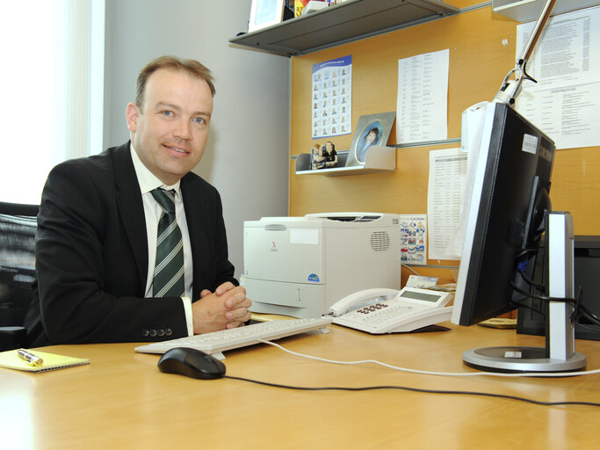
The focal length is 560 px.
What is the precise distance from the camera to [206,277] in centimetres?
179

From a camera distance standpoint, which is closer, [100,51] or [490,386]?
[490,386]

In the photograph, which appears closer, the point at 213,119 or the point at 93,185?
the point at 93,185

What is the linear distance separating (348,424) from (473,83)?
5.34ft

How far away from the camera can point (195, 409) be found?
2.63 ft

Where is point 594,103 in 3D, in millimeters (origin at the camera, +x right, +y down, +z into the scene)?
(902, -373, 1744)

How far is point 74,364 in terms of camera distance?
1053 millimetres

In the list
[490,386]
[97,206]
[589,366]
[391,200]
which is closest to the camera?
[490,386]

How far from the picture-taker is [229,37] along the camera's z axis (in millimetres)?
2779

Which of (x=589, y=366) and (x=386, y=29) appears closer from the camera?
(x=589, y=366)

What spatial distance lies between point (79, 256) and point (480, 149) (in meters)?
1.02

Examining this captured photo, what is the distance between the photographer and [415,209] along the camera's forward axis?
2.21 metres

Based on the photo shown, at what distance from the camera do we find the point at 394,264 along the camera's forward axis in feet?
6.73

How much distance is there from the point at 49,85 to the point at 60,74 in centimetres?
7

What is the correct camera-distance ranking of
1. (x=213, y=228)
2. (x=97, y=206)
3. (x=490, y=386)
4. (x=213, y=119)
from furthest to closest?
(x=213, y=119) > (x=213, y=228) > (x=97, y=206) > (x=490, y=386)

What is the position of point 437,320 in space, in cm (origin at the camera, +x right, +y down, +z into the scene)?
(37, 26, 152)

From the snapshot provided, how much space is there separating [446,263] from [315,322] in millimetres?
896

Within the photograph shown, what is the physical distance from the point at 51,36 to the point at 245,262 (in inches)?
48.7

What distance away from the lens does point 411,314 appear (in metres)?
1.48

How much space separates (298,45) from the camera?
260 centimetres

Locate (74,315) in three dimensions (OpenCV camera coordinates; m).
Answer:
(-0.54, 0.22, 1.33)

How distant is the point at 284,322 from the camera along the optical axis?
4.55 feet

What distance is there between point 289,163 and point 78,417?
7.17ft
